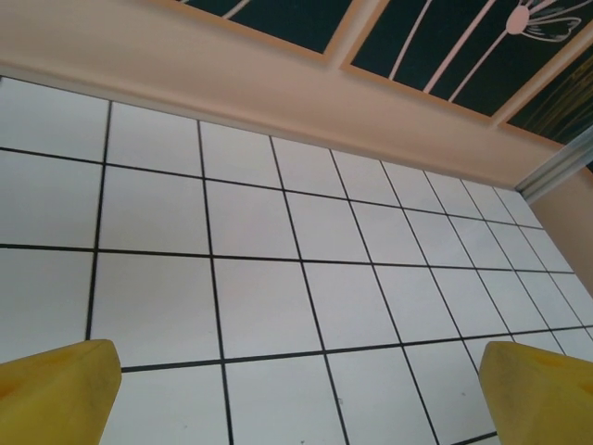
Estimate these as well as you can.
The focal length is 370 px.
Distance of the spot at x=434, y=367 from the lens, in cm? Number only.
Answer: 39.7
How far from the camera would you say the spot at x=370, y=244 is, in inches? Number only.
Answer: 18.5
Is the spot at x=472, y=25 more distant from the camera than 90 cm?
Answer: No
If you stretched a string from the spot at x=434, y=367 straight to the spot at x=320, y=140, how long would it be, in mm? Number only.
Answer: 352
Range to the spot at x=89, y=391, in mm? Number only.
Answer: 83
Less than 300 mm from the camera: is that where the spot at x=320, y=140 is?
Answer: No
